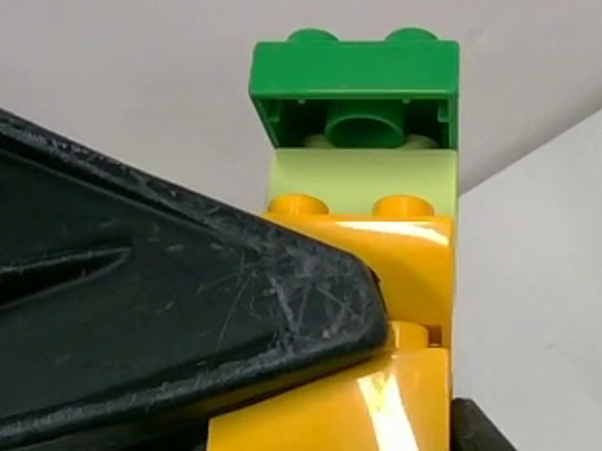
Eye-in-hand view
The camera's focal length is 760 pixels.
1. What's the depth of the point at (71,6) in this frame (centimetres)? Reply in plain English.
Maybe 54.4cm.
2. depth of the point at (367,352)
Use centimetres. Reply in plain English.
I'd estimate 9.6cm.
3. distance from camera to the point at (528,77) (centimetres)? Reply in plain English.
The camera is 60.1cm from the point at (528,77).
